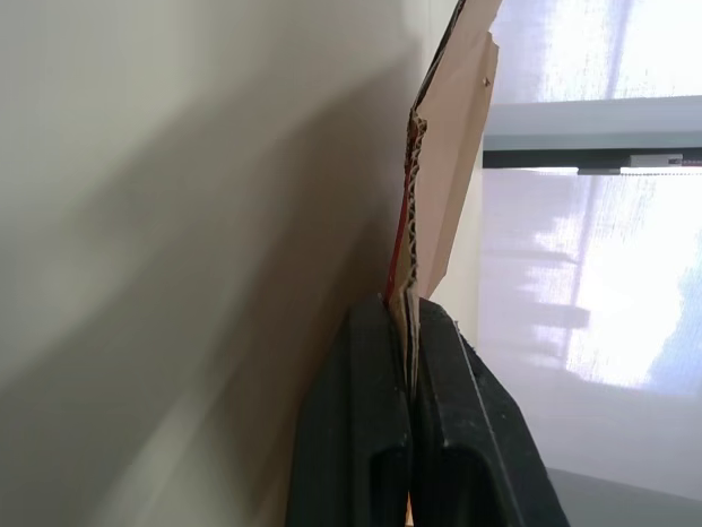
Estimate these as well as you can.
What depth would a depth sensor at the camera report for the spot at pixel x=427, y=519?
Approximately 6.1 centimetres
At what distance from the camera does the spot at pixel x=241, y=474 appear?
Approximately 8.6 centimetres
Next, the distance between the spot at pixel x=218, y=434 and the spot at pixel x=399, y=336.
Approximately 3.8 centimetres
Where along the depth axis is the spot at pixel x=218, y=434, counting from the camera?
Approximately 8.1 centimetres
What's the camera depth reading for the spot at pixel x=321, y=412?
Approximately 6.2 centimetres
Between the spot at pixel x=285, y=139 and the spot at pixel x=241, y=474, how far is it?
Approximately 7.0 centimetres
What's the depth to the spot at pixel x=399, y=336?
Approximately 7.2 centimetres
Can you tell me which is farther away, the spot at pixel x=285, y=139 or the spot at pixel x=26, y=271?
The spot at pixel x=285, y=139
